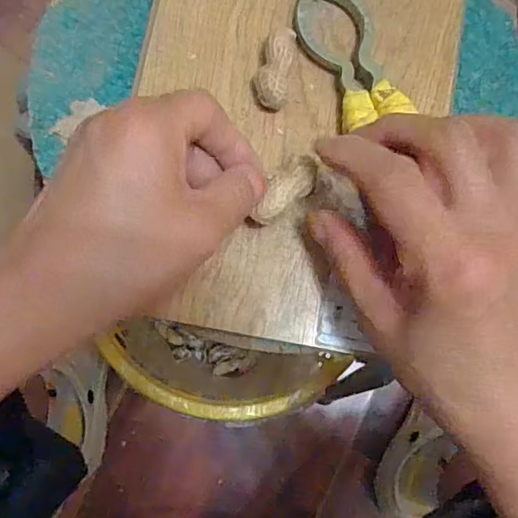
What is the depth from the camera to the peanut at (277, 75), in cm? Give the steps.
Opposite edges: (283, 27), (267, 111)
Actual span across the line of sight ≈ 4.4 cm
Span in pixels = sqrt((283 - 267)^2 + (111 - 27)^2) = 86 px
Focal length ≈ 530 px
Distance from the camera = focal length * actual span / span in pixels = 530 * 4.4 / 86 = 27.1 cm
